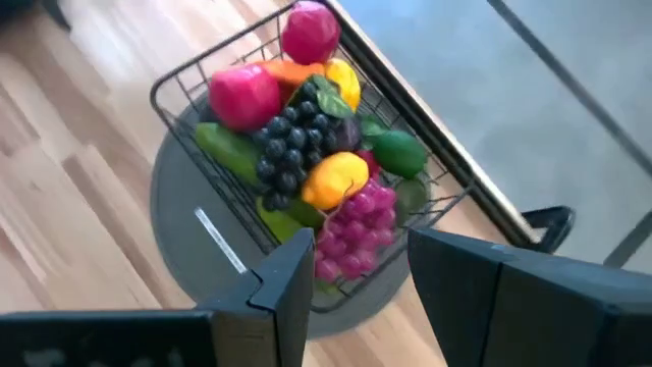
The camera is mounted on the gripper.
Which side of the yellow lemon, left or right from the camera's view, is farther from the long green cucumber for a hand to reach in?
Answer: right
Counting sideways only, which of the long green cucumber or the yellow lemon sits farther from the left side of the frame?
Answer: the yellow lemon
